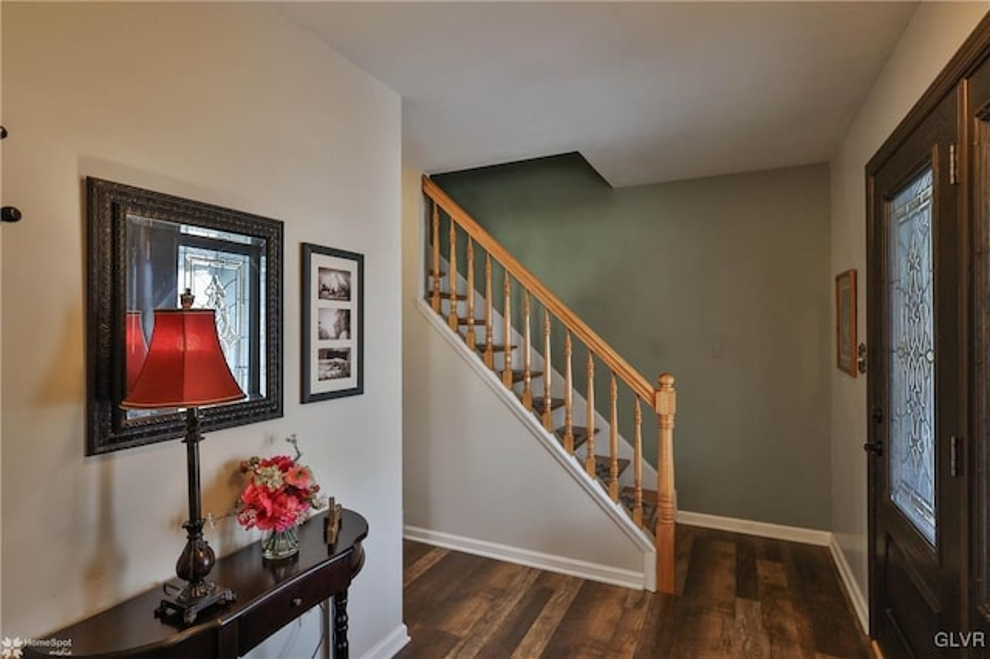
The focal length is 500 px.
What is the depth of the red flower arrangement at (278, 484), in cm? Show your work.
Endpoints: (234, 514), (314, 475)
Physical span ≈ 25.8 cm
Apparent span = √((314 − 234)² + (514 − 475)²) = 89 px
Depth = focal length × physical span ÷ apparent span = 500 × 25.8 ÷ 89 = 144.9 cm
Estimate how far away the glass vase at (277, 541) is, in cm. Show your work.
Endpoints: (261, 543), (299, 543)
Physical span ≈ 11.4 cm
Apparent span = 299 − 261 = 38 px
Depth = focal length × physical span ÷ apparent span = 500 × 11.4 ÷ 38 = 150.0 cm
